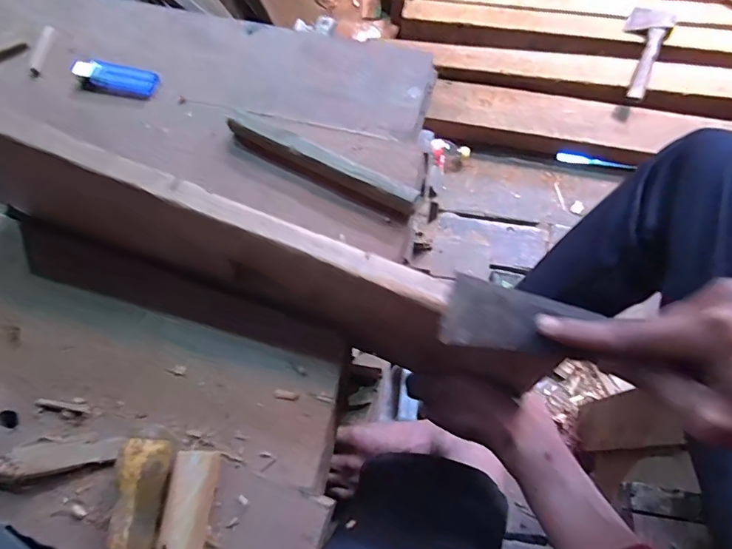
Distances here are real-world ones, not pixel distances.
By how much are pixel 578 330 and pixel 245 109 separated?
1.164 ft

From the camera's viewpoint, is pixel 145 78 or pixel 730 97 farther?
pixel 730 97

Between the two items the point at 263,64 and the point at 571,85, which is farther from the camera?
the point at 571,85

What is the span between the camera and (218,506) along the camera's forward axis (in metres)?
0.351

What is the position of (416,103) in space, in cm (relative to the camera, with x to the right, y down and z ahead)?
(4.8, -16.1, 46.6)

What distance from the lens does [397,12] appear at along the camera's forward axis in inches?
49.57

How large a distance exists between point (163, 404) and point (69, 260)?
0.156m

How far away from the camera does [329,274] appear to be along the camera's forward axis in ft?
1.119

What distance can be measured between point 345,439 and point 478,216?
0.762 meters

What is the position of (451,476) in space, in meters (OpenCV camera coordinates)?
(0.075, 0.177, 0.434)

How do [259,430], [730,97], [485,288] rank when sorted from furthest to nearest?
[730,97]
[259,430]
[485,288]

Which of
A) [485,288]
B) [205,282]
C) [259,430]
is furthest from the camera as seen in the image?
[205,282]

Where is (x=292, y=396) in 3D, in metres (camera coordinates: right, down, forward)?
(-0.056, 0.092, 0.373)

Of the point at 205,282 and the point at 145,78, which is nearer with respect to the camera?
the point at 205,282

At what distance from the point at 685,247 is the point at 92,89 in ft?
2.050

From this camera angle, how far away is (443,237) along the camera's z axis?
1.153 m

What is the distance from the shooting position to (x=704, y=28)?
1176 mm

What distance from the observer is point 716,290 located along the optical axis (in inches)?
10.25

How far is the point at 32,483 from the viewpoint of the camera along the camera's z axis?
358 millimetres

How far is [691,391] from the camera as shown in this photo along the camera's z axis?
0.846ft

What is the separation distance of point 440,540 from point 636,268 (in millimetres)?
419

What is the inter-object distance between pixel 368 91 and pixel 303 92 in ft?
0.209

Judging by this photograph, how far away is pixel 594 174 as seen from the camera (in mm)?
1207
